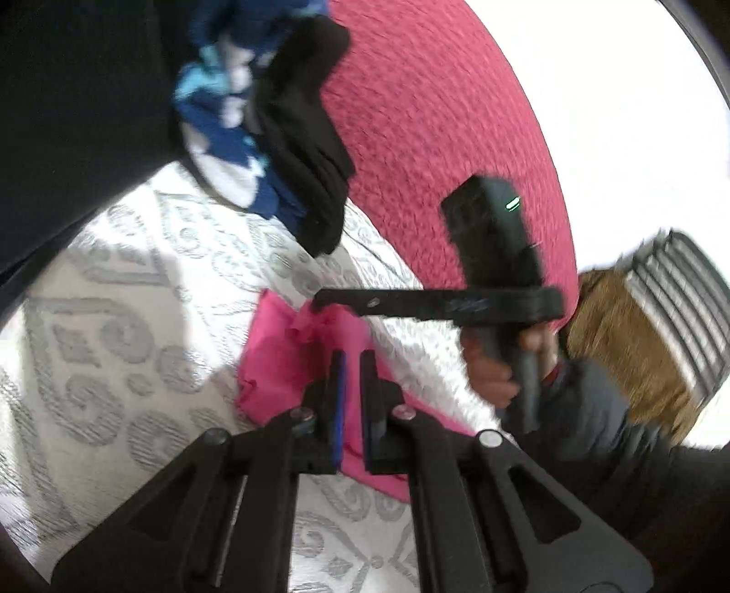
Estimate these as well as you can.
What's the z-distance of the spot at <537, 494> from the camera? Tell me briefly. Somewhere near 0.049 m.
If you measured from the camera, would the spot at <145, 242> or the spot at <372, 238> be closer? Tell me briefly. The spot at <145, 242>, I think.
Which object lies further away from the lens, the spot at <427, 94> or the spot at <120, 238>? Tell me briefly. The spot at <427, 94>.
